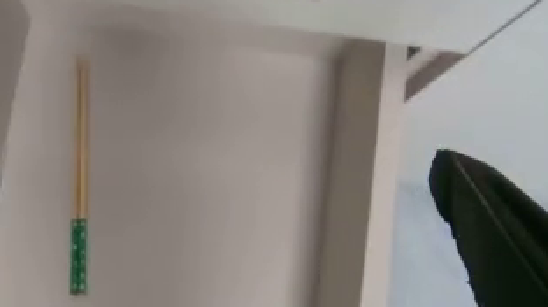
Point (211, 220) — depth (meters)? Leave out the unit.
0.55
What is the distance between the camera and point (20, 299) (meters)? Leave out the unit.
0.51
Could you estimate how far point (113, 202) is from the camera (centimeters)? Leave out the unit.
54
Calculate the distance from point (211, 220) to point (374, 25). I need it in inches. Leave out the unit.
10
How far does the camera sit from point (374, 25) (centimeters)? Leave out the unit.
40
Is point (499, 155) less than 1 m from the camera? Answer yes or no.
Yes
